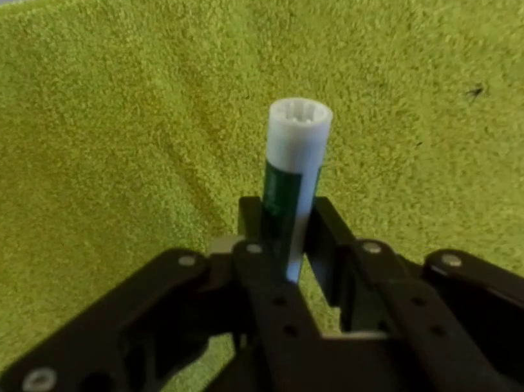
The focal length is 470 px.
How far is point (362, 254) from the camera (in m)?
0.125
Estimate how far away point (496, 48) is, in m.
0.211
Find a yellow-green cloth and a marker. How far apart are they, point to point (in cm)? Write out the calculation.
Yellow-green cloth: pixel (59, 159), depth: about 22.1 cm
Marker: pixel (299, 114), depth: about 14.8 cm
Gap in the image plane: about 9.8 cm
Depth gap = 22.1 - 14.8 = 7.3 cm
Distance = sqrt(gap in the image plane^2 + depth gap^2) = sqrt(9.8^2 + 7.3^2) = 12.2 cm
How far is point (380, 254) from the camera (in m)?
0.125
